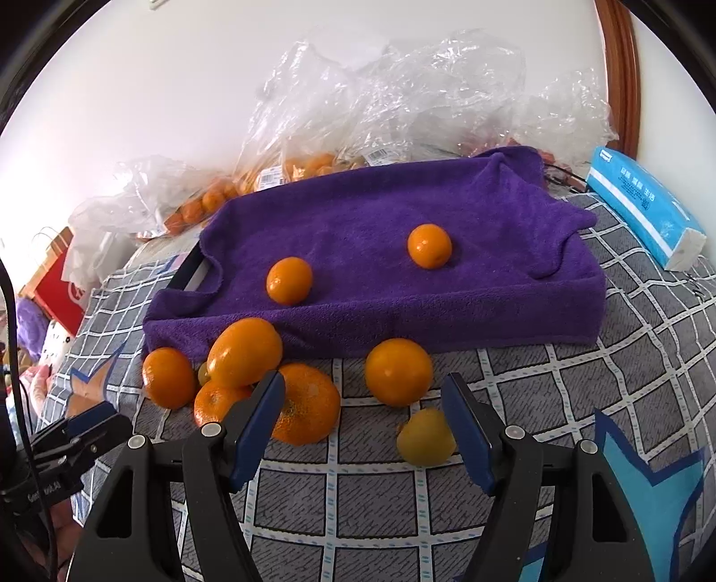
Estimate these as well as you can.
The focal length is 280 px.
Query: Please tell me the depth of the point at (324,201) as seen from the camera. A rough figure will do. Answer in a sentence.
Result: Its depth is about 0.29 meters.
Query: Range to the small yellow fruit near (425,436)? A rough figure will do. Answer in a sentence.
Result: The small yellow fruit near (425,436) sits about 0.11 meters away.
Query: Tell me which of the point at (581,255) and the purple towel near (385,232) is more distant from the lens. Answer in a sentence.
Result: The purple towel near (385,232) is further.
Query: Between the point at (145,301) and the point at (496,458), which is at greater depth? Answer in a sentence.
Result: The point at (145,301) is further away.
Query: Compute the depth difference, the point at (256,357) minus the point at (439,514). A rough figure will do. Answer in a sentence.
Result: That's about 0.03 meters.
